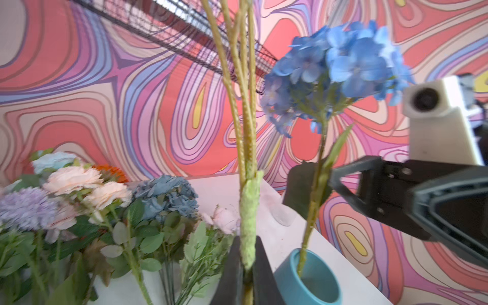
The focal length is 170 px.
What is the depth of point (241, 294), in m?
0.062
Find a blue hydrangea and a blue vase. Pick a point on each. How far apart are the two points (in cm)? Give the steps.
Blue hydrangea: pixel (166, 194), depth: about 39.4 cm
Blue vase: pixel (295, 293), depth: about 19.9 cm
Offset across the image: about 24.8 cm
Depth offset = 39.4 - 19.9 = 19.5 cm
Straight-line distance = sqrt(offset across the image^2 + depth offset^2) = sqrt(24.8^2 + 19.5^2) = 31.5 cm
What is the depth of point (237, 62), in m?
0.065
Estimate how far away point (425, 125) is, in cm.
16.8
